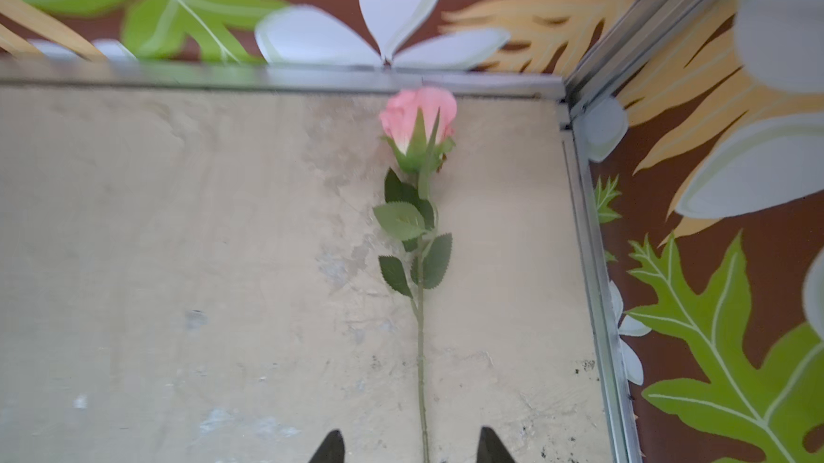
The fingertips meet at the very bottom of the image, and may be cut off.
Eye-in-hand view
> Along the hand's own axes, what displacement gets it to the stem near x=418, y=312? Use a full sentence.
The TCP reaches the stem near x=418, y=312 after a tool-frame translation of 6 mm to the right, 64 mm down and 162 mm forward.
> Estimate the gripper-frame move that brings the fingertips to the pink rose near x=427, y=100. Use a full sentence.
Using the gripper's own axes, the move from the fingertips to the pink rose near x=427, y=100 is 12 mm to the right, 86 mm up and 202 mm forward.
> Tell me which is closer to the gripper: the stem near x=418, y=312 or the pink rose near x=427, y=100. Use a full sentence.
Comparing distances from the fingertips to the stem near x=418, y=312 and to the pink rose near x=427, y=100, the shorter one belongs to the stem.
